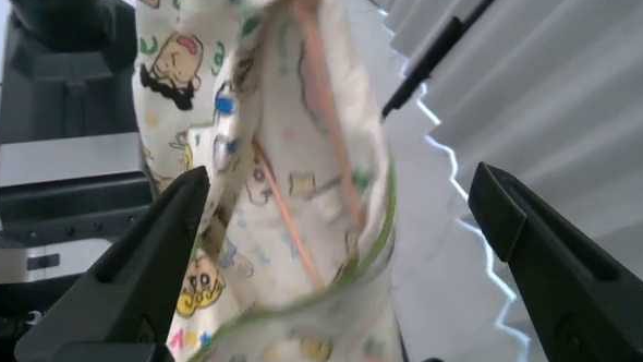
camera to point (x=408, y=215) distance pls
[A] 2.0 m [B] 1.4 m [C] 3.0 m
B
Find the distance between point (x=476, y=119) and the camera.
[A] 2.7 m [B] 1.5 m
B
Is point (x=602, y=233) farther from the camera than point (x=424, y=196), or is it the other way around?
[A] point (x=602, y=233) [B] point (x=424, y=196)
B
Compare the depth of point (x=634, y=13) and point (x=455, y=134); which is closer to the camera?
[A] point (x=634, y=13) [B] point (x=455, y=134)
A
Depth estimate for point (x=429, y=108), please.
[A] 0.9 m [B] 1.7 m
B
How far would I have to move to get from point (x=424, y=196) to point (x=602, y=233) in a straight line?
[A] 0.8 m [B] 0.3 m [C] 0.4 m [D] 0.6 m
D
